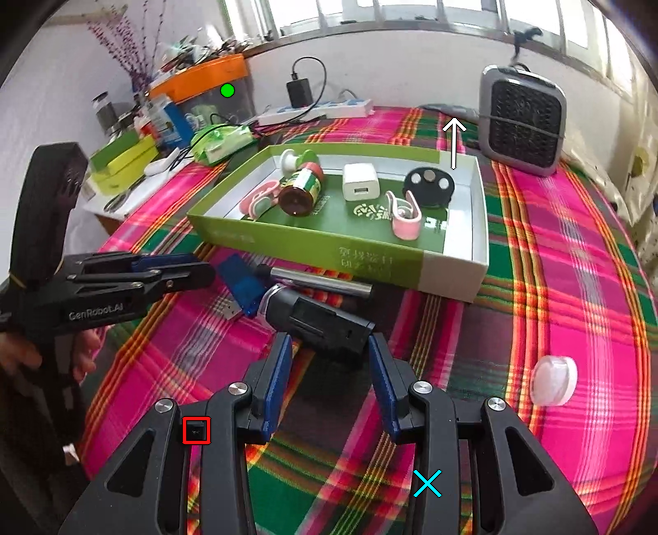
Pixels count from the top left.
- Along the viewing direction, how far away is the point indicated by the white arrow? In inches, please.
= 14.9
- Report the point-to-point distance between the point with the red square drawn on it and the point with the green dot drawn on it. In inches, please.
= 28.8
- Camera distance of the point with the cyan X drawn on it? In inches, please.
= 1.6
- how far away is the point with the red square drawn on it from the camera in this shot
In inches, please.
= 2.4
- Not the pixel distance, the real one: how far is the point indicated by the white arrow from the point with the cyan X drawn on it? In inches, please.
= 21.2
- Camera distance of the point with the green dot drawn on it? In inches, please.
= 19.6
